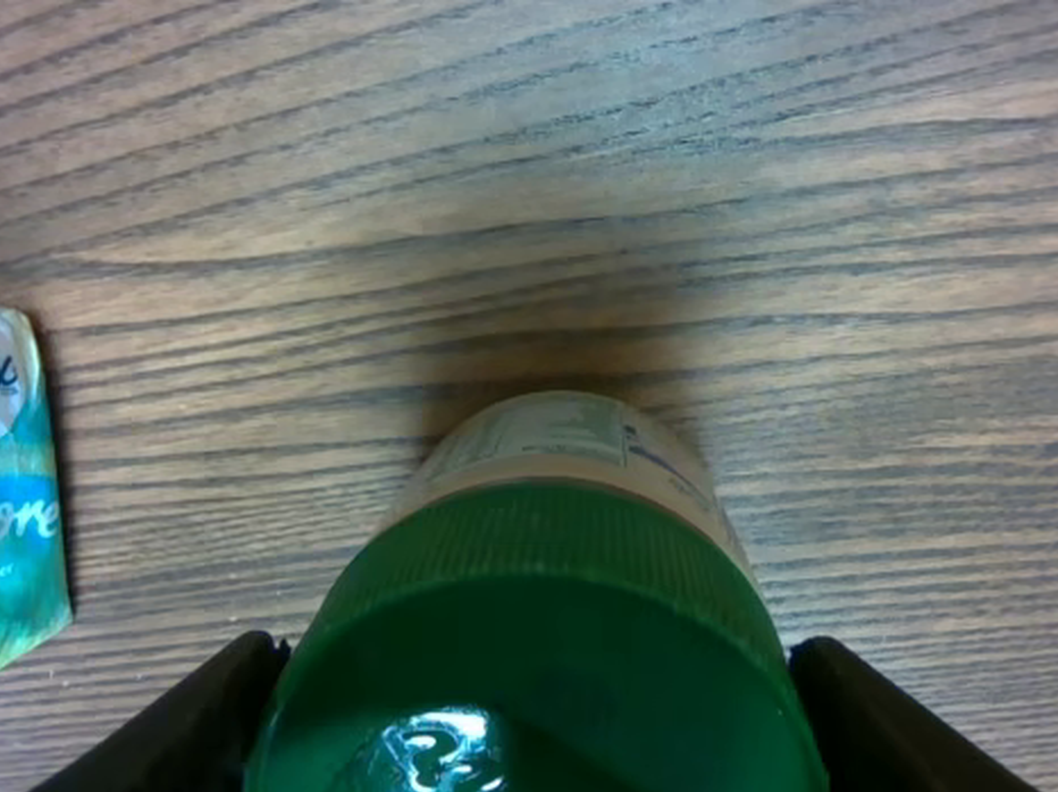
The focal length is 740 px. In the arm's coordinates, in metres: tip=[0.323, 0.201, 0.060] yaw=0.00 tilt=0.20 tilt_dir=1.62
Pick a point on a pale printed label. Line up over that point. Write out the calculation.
Pale printed label: at (555, 434)
Where the gripper would land: (559, 675)
Gap right in the image ≈ -0.001 m
Gap up in the image ≈ 0.025 m
Image right, in the arm's axes = (cos(yaw), sin(yaw)) = (cos(0.00), sin(0.00)) = (1.000, 0.000)
Image up, in the arm's axes = (-sin(yaw), cos(yaw)) = (0.000, 1.000)
Move = gap right · image right + gap up · image up = -0.001 · (1.000, 0.000) + 0.025 · (0.000, 1.000) = (-0.001, 0.025) m
Target = tip + move = (0.323, 0.201) + (-0.001, 0.025) = (0.322, 0.226) m
Distance to move = √((-0.001)² + 0.025²) = 0.025 m
Lined up to begin with (within 0.02 m)? 0.025 ≥ 0.02, so no
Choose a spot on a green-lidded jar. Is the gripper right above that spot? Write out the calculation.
Green-lidded jar: at (534, 670)
Where the gripper would land: (559, 675)
Gap right in the image ≈ -0.002 m
Gap up in the image ≈ 0.015 m
Image right, in the arm's axes = (cos(yaw), sin(yaw)) = (cos(0.00), sin(0.00)) = (1.000, 0.000)
Image up, in the arm's axes = (-sin(yaw), cos(yaw)) = (0.000, 1.000)
Move = gap right · image right + gap up · image up = -0.002 · (1.000, 0.000) + 0.015 · (0.000, 1.000) = (-0.002, 0.015) m
Target = tip + move = (0.323, 0.201) + (-0.002, 0.015) = (0.321, 0.216) m
Distance to move = √((-0.002)² + 0.015²) = 0.015 m
Lined up (within 0.02 m)? 0.015 < 0.02, so yes
